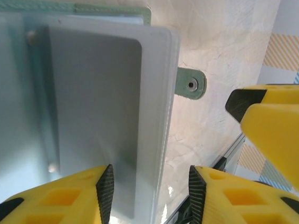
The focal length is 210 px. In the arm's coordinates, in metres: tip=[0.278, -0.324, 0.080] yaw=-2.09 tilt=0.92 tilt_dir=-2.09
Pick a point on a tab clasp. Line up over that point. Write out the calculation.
Tab clasp: at (191, 82)
Where the gripper would land: (146, 173)
Error right in the picture ≈ 0.067 m
Error up in the picture ≈ 0.020 m
Picture right, in the arm's axes = (cos(yaw), sin(yaw)) = (cos(-2.09), sin(-2.09)) = (-0.496, -0.868)
Picture up, in the arm's axes = (-sin(yaw), cos(yaw)) = (0.868, -0.496)
Move = error right × picture right + error up × picture up = 0.067 × (-0.496, -0.868) + 0.020 × (0.868, -0.496) = (-0.016, -0.068) m
Target = tip + move = (0.278, -0.324) + (-0.016, -0.068) = (0.262, -0.392) m
Distance to move = √((-0.016)² + (-0.068)²) = 0.070 m
Lined up before the move (within 0.02 m)? 0.070 ≥ 0.02, so no
